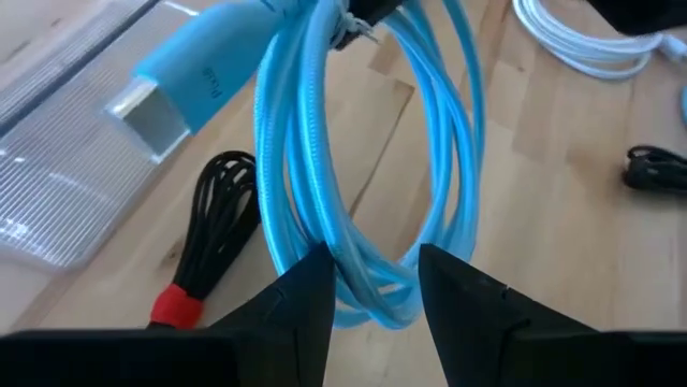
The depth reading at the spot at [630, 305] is 22.4 cm.
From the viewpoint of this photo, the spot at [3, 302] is 17.8 cm away.
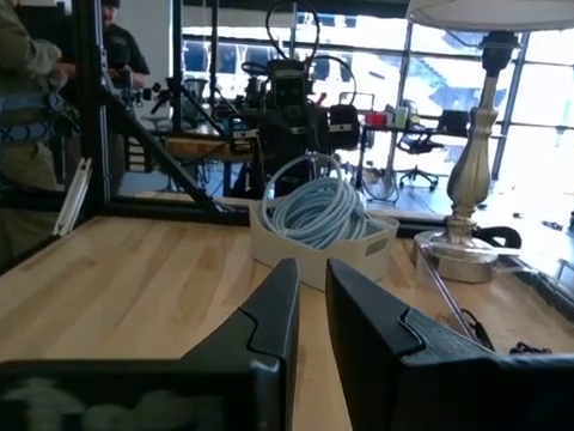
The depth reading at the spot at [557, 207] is 377.7 cm.
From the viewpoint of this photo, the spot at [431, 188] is 407.7 cm away.
